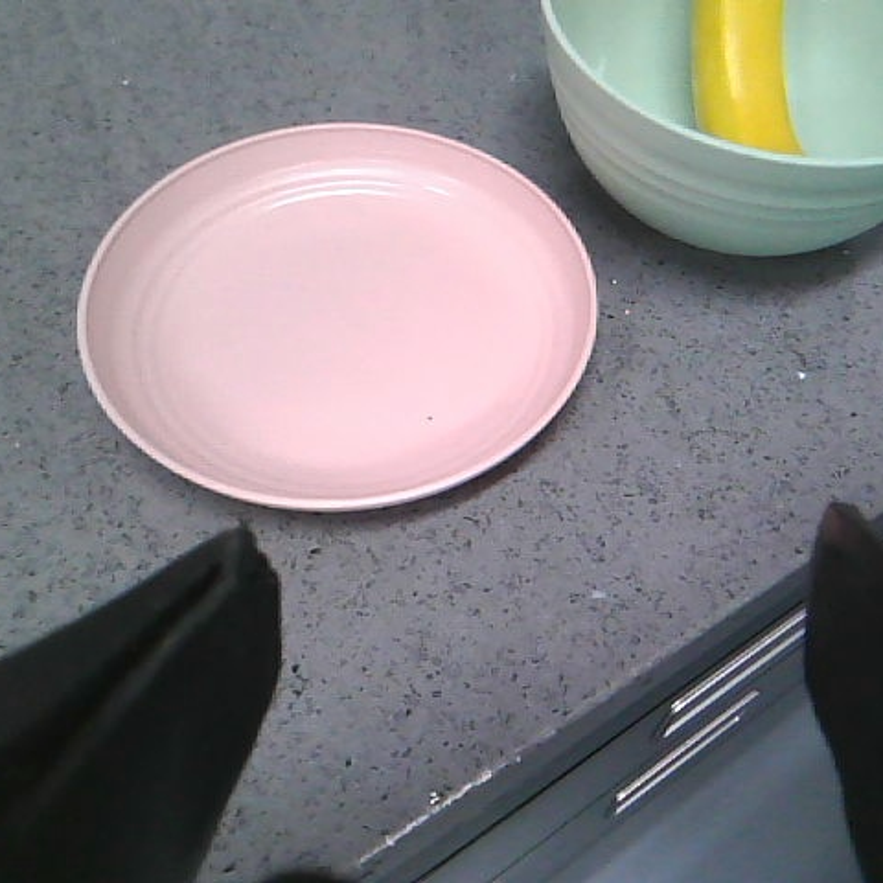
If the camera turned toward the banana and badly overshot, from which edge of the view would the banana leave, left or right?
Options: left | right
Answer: left
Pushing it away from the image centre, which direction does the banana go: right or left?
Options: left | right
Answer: right
